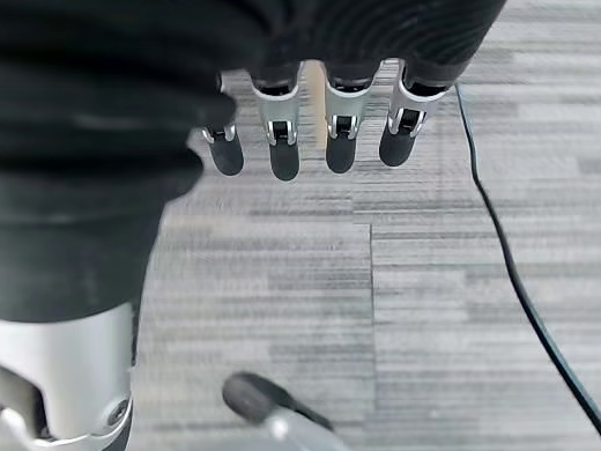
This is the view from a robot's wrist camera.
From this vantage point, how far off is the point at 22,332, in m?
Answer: approx. 0.062 m
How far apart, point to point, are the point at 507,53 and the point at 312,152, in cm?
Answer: approx. 38.6 cm
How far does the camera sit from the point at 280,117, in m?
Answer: approx. 0.151 m
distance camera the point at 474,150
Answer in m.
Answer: approx. 0.656 m
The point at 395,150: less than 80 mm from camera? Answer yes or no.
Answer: no
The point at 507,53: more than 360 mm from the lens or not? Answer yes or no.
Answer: yes
